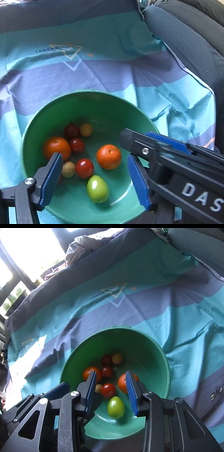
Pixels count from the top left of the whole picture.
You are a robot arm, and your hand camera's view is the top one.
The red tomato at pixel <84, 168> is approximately 29 millimeters in width.
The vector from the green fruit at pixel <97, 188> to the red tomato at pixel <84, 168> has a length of 36 millimeters.
